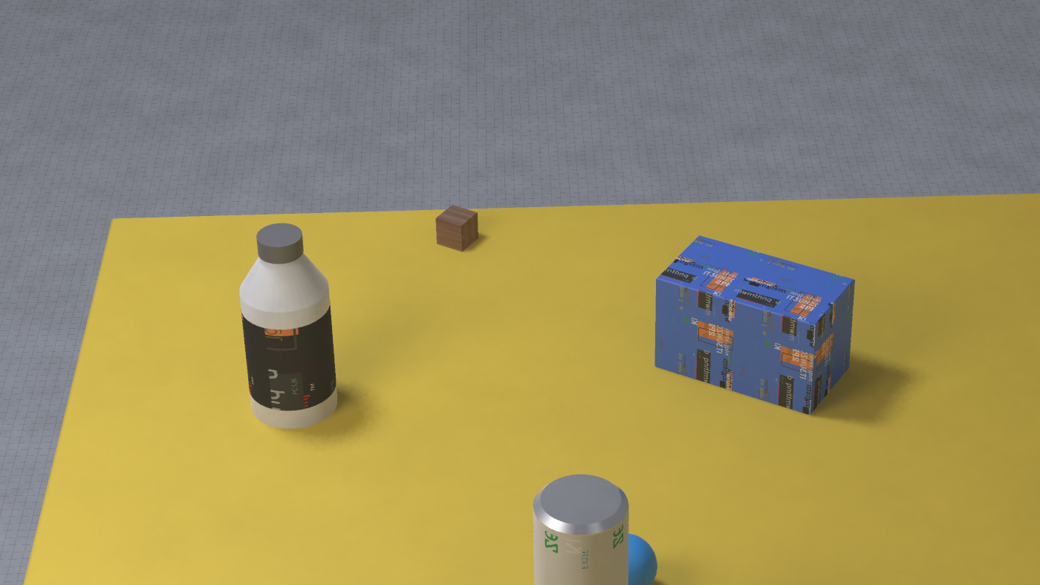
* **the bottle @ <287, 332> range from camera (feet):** 5.1
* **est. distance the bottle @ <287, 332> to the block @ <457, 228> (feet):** 0.8
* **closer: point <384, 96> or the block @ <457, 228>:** block @ <457, 228>
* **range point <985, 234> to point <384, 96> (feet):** 5.4
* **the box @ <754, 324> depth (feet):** 5.2
